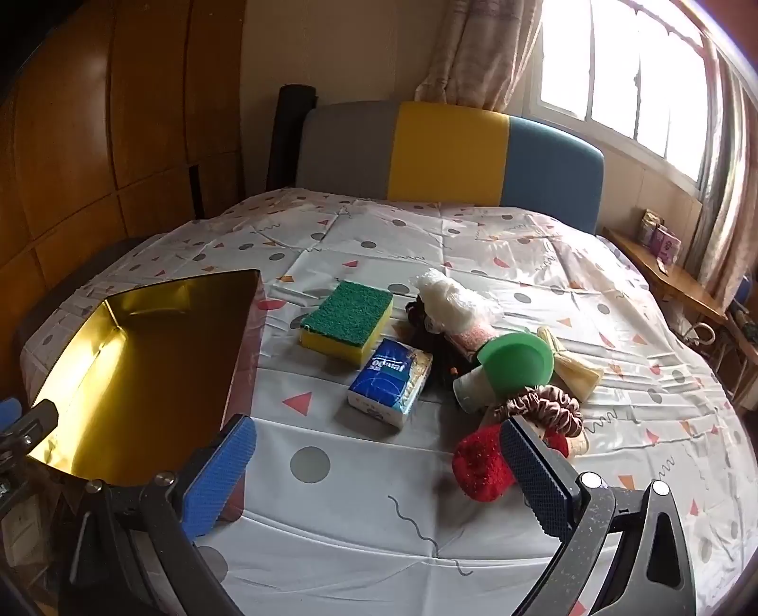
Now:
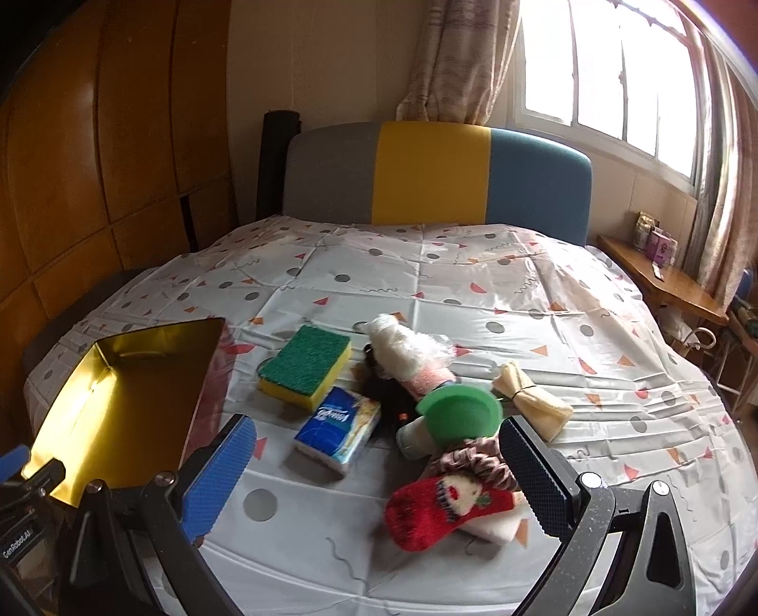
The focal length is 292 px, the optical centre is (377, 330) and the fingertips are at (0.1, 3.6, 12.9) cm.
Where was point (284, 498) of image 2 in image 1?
[336, 455]
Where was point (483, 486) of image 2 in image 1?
[546, 431]
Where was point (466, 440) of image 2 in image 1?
[526, 388]
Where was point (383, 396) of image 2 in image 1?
[433, 350]
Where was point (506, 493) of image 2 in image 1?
[563, 440]
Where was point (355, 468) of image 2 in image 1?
[411, 421]
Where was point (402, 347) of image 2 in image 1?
[457, 299]
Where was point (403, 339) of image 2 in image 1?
[457, 292]
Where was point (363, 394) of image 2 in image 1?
[414, 346]
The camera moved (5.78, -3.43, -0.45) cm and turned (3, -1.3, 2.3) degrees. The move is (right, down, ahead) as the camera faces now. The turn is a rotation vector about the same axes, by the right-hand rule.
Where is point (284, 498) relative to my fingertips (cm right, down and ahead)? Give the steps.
Same point in image 1: (336, 455)
Lens distortion: too large to triangulate
Depth ≈ 21.2 cm
Right of the camera ≈ -8.0 cm
Down from the camera ≈ 14.5 cm
Offset = (right, down, depth) - fingertips = (-8.0, 14.5, 21.2) - (0.1, 3.6, 12.9) = (-8.1, 10.9, 8.3) cm
Would closing now pinch that exact spot? no
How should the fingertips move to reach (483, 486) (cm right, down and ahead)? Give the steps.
Same point in image 1: (546, 431)
Lens distortion: too large to triangulate
Depth ≈ 18.3 cm
Right of the camera ≈ 7.8 cm
Down from the camera ≈ 11.5 cm
Offset = (right, down, depth) - fingertips = (7.8, 11.5, 18.3) - (0.1, 3.6, 12.9) = (7.7, 7.9, 5.4) cm
Would closing now pinch that exact spot? no
